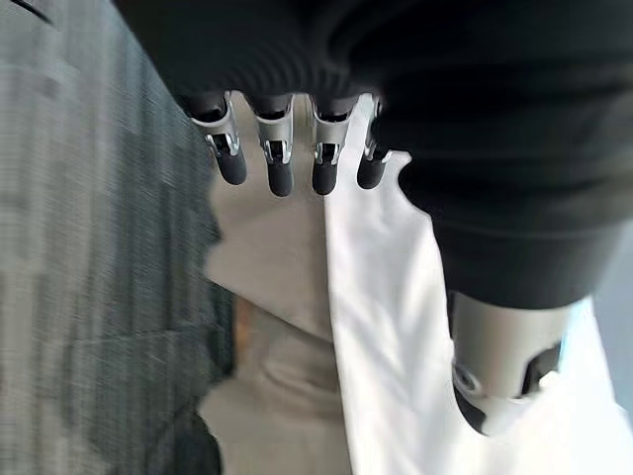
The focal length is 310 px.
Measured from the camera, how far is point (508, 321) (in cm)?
6.2

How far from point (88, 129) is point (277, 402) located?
0.67 metres

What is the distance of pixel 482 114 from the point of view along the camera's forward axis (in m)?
0.05

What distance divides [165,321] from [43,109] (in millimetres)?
465

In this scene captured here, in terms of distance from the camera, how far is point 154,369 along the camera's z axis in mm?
625

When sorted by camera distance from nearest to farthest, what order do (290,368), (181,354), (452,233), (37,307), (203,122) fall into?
(452,233) < (203,122) < (290,368) < (37,307) < (181,354)

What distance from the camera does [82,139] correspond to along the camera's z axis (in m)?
0.62

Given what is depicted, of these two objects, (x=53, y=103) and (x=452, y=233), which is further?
(x=53, y=103)

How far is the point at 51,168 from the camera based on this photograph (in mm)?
576

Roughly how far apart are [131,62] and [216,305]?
23.16 inches

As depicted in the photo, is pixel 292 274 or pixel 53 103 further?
pixel 53 103

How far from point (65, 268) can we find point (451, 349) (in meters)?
0.65

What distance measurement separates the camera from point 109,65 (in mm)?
675

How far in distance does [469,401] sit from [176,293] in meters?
0.70

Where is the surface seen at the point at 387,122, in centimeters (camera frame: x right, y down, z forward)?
(1.3, -2.7, 6.2)

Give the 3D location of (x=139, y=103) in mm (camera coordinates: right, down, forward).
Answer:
(-416, -345, 705)

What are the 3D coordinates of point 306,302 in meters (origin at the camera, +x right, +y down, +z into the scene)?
(-0.017, 0.045, 0.295)

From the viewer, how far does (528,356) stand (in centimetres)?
6.4

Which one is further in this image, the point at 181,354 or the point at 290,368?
the point at 181,354

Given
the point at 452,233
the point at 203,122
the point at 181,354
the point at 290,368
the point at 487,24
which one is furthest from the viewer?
the point at 181,354

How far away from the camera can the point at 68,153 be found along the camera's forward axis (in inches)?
23.55

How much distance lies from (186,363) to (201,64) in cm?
71.0

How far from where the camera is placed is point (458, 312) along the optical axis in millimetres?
71
